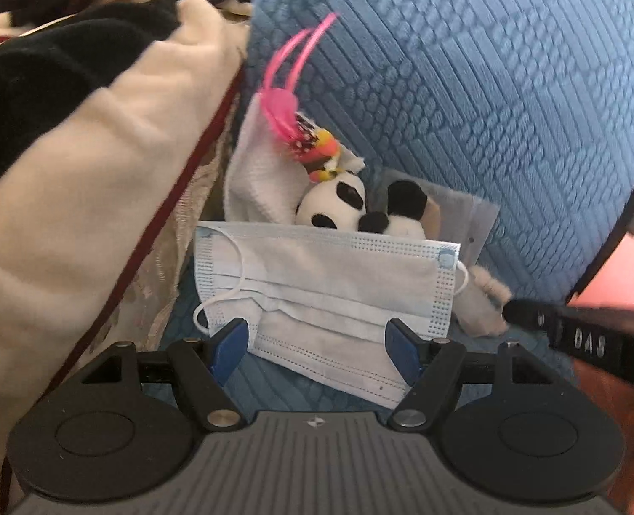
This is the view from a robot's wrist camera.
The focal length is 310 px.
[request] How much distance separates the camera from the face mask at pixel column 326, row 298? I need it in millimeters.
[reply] about 176mm
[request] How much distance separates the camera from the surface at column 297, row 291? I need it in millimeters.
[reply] about 185mm
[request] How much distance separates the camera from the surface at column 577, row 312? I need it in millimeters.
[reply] about 100mm
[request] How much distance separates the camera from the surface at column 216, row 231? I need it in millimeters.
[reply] about 196mm
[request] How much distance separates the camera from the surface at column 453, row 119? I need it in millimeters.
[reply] about 202mm
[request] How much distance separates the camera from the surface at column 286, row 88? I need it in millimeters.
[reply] about 183mm
